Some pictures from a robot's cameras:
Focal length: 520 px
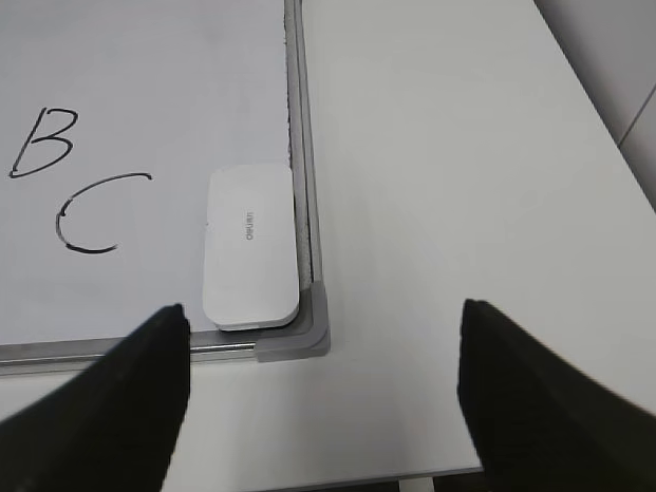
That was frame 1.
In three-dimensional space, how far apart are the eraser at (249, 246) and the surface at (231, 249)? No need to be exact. 12 mm
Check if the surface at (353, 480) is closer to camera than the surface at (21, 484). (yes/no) no
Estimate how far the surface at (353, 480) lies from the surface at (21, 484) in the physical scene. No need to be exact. 266 mm
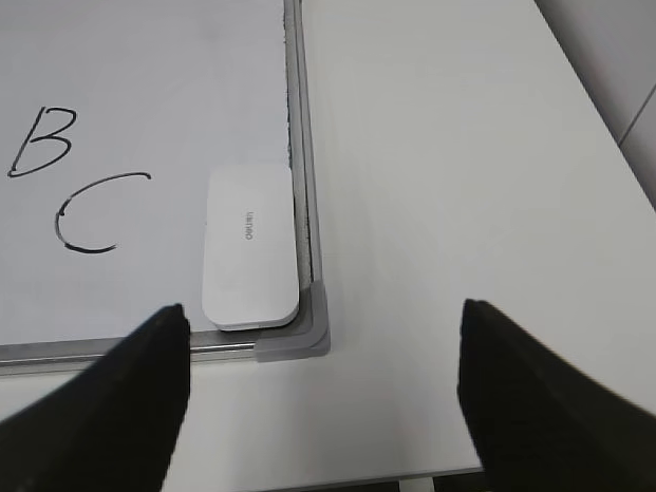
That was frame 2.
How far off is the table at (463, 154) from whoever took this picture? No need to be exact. 435 mm
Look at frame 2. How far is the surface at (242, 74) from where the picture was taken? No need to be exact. 481 mm
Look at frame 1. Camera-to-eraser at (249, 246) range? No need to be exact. 343 mm
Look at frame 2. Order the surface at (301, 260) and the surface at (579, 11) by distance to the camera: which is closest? the surface at (301, 260)
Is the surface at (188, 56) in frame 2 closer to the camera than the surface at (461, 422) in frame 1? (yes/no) no
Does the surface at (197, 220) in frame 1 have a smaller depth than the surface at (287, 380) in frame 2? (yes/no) no
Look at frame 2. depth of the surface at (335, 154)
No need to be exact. 437 mm
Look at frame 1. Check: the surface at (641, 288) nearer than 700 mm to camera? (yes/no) yes
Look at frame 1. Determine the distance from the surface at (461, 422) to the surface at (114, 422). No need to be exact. 270 mm
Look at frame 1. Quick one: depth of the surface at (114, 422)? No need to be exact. 80 mm
